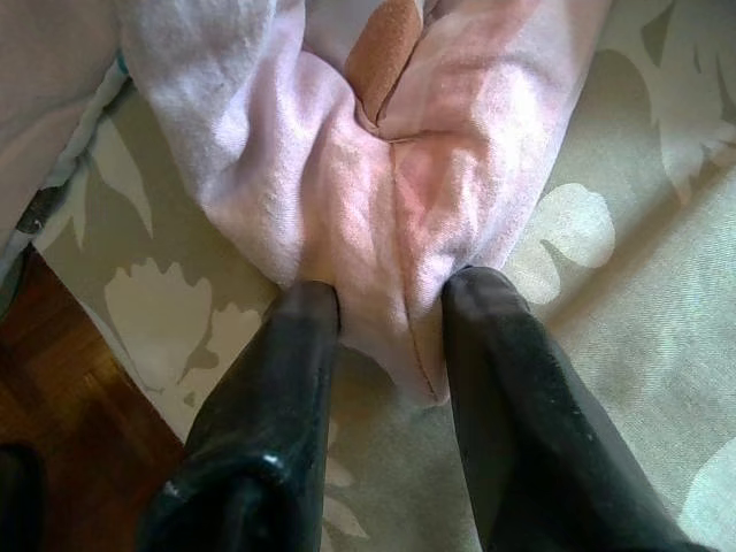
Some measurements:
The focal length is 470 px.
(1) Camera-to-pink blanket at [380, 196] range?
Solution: 96 millimetres.
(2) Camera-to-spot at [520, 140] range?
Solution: 104 millimetres.
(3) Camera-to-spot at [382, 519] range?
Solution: 107 millimetres.
